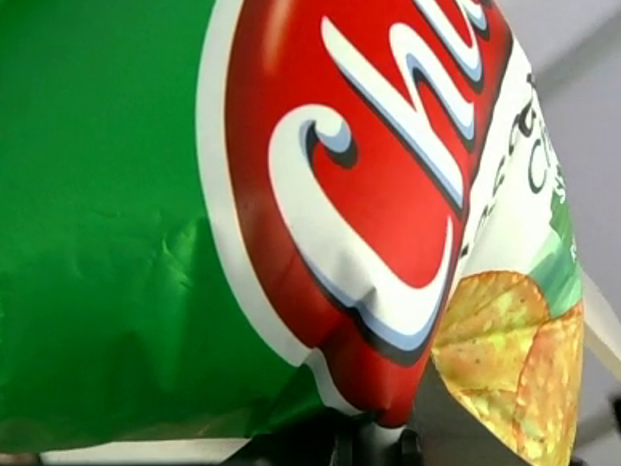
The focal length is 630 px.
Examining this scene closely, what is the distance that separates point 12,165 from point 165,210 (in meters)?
0.022

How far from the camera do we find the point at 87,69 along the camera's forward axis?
89mm

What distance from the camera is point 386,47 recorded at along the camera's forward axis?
95mm

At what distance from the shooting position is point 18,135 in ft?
0.289

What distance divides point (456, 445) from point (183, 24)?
0.067 m

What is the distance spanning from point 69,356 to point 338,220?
0.126 feet

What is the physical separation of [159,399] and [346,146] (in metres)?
0.042

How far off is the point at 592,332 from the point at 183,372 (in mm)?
518

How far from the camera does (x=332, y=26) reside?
9.0 centimetres

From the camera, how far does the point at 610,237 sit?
80.3 cm

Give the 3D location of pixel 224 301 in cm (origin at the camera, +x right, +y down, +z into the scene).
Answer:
(-1.1, 0.9, 8.0)

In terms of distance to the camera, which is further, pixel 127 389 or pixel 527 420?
pixel 527 420

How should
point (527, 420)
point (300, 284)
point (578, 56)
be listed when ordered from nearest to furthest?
point (300, 284), point (527, 420), point (578, 56)

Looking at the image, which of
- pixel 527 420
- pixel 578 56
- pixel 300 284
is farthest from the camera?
pixel 578 56

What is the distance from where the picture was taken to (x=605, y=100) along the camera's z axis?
80.7 centimetres

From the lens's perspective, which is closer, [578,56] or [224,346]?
[224,346]

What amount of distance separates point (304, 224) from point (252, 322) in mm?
14

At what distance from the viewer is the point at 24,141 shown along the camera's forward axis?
0.088 m

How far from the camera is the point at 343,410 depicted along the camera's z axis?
0.279 feet

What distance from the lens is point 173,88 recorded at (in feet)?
0.281

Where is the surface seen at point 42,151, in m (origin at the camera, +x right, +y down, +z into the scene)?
(-0.035, -0.010, 0.087)

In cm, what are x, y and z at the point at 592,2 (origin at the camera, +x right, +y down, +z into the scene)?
(36.6, -30.1, 78.6)

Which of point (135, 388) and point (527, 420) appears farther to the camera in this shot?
point (527, 420)
